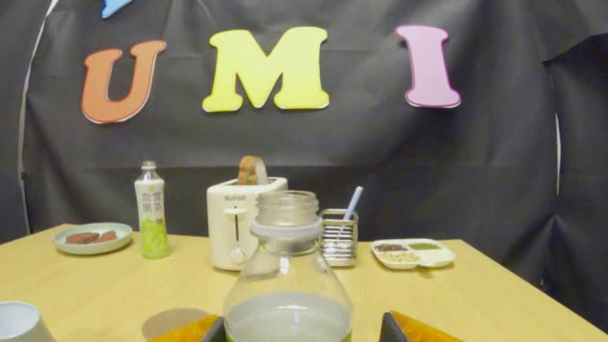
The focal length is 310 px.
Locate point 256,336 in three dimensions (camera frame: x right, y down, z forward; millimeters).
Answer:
(-20, 78, 110)

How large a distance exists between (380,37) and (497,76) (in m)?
0.377

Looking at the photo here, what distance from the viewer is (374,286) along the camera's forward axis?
442 millimetres

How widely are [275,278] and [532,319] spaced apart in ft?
1.193

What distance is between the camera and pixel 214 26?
0.839m

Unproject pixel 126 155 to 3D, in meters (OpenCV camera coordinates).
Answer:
(-0.524, -0.063, 0.813)

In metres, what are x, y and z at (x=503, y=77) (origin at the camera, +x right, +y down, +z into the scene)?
(0.591, -0.338, 0.750)

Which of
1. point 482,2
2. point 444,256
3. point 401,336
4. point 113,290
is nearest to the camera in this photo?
point 401,336

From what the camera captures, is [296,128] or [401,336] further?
[296,128]

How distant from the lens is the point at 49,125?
2.675ft

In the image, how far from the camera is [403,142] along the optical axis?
2.581ft

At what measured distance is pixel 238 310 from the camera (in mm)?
120

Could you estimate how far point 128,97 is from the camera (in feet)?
2.703

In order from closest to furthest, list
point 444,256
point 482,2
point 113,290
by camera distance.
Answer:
point 113,290, point 444,256, point 482,2

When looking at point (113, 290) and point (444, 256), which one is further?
point (444, 256)

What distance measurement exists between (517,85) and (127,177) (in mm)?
1203

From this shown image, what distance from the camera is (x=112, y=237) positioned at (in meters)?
0.629

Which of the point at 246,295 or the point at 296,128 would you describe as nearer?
the point at 246,295

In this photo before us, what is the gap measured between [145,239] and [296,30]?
0.754 metres

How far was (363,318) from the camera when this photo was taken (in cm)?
34.5

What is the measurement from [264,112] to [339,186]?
0.300 meters

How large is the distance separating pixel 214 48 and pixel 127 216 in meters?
0.624

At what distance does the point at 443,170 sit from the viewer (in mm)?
776
